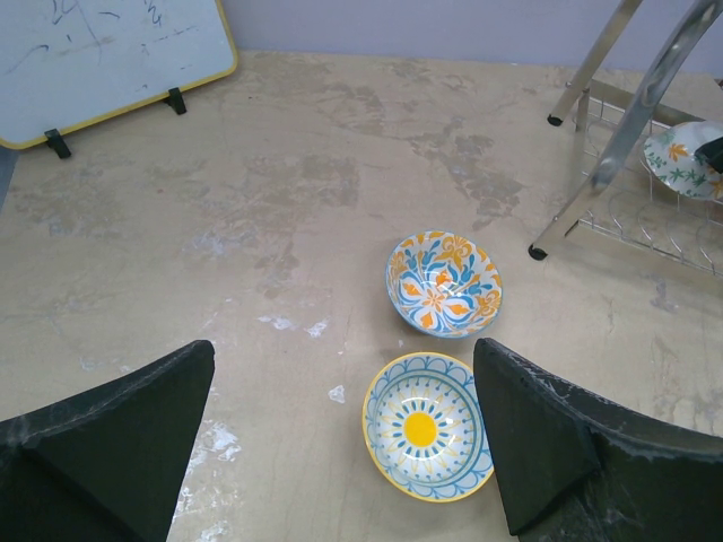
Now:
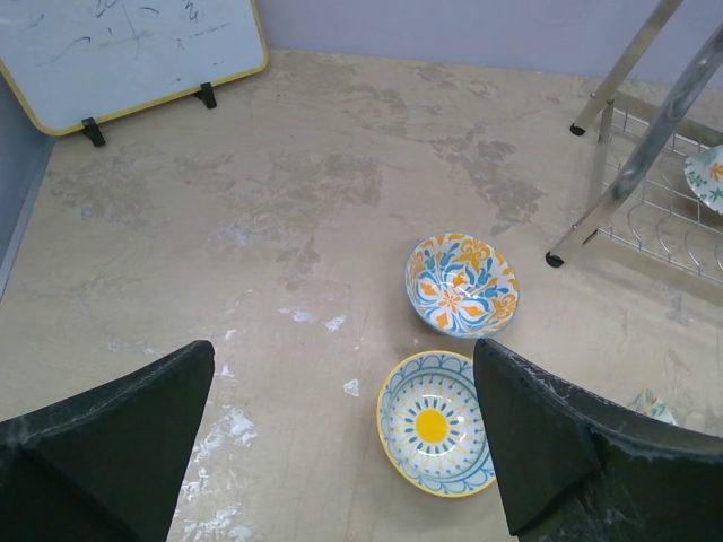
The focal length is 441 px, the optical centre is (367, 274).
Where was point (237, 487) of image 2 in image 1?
[223, 504]
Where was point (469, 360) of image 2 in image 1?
[455, 360]
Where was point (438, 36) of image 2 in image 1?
[411, 31]
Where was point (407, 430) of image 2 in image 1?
[395, 435]
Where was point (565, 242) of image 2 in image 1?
[547, 234]
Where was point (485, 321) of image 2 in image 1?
[470, 319]
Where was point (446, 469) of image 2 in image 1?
[437, 472]
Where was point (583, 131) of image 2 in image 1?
[560, 121]
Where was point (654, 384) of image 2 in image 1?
[642, 373]
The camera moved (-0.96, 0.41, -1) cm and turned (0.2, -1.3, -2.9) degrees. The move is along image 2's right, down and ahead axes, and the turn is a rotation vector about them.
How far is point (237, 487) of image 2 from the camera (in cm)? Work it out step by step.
In image 1: (223, 504)
Lens distortion: small
Without the rotation = (223, 504) rotated by (-0.2, 1.3, 2.9) degrees = (222, 497)
Shift in x = 222 - 237 = -15 px
Pixels from centre = 222 - 367 = -145 px
Depth = (focal length × move right - pixels from centre × move ahead) / shift = (441 × (-0.96) - (-145) × (-1)) / (-15) = (-423.36 - 145) / (-15) = -568.36 / (-15) = 37.9 cm
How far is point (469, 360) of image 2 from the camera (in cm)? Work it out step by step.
In image 1: (455, 360)
Lens distortion: small
Without the rotation = (455, 360) rotated by (-0.2, 1.3, 2.9) degrees = (461, 367)
Shift in x = 461 - 469 = -8 px, too small to triangulate
Depth ≈ 40.5 cm
